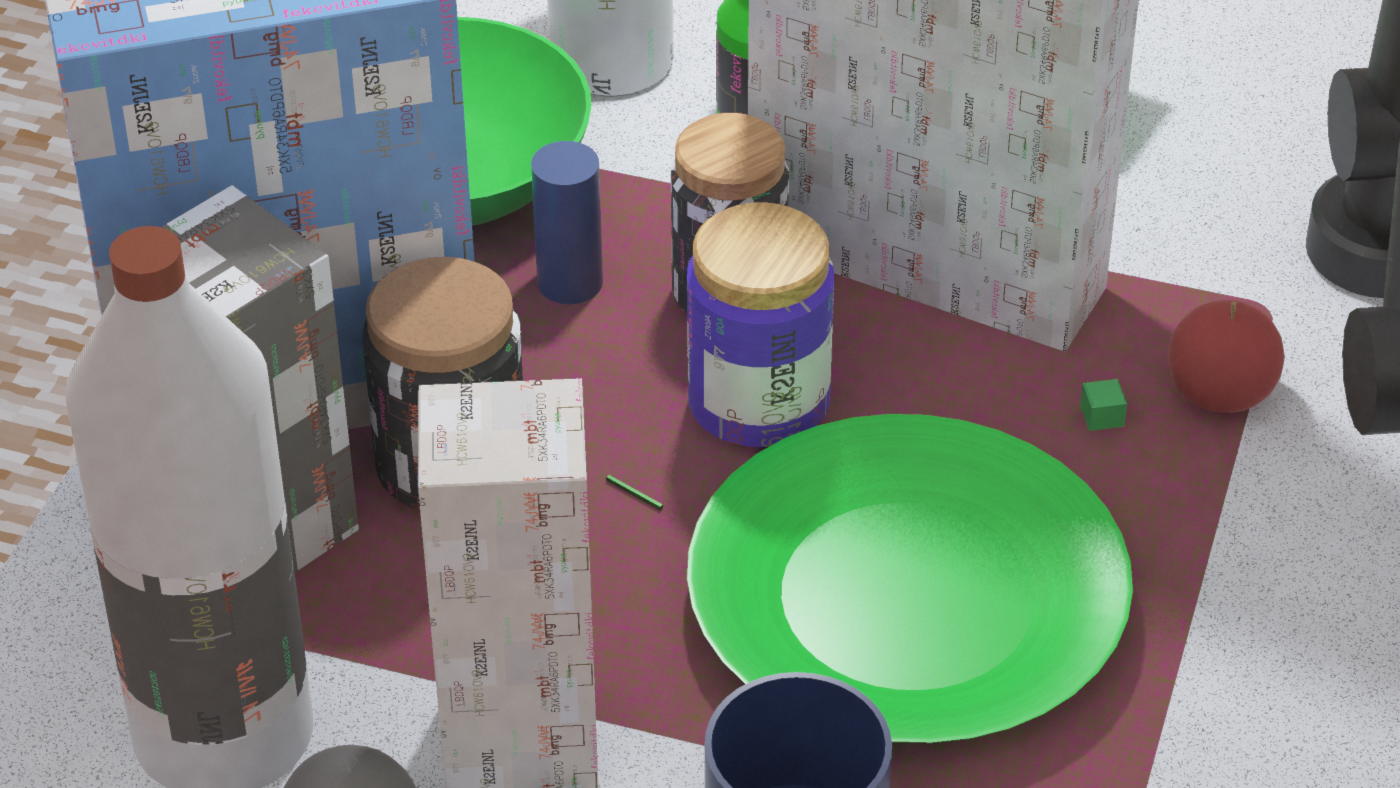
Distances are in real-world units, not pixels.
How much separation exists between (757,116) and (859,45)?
0.299 ft

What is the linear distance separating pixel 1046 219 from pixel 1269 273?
0.561ft

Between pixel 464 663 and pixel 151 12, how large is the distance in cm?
34.4

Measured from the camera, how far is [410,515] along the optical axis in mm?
1692

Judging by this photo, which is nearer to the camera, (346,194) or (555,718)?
(555,718)

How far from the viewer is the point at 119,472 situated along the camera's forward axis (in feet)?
4.624

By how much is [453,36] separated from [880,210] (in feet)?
0.995

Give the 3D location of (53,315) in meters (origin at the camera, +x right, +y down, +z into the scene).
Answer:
(-0.569, -0.069, 2.883)

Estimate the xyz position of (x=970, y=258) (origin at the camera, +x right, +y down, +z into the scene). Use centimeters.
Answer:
(14.6, -7.3, 176.6)

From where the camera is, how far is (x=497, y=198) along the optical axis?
179.5cm

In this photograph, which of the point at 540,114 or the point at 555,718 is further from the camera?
the point at 540,114

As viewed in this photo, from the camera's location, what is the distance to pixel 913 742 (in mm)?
1583

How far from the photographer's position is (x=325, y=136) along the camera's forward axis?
1.596m

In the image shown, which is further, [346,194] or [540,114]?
[540,114]

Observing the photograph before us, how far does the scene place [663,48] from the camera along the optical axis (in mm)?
1927

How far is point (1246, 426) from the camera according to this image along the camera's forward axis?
68.39 inches

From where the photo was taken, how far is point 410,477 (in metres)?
1.671
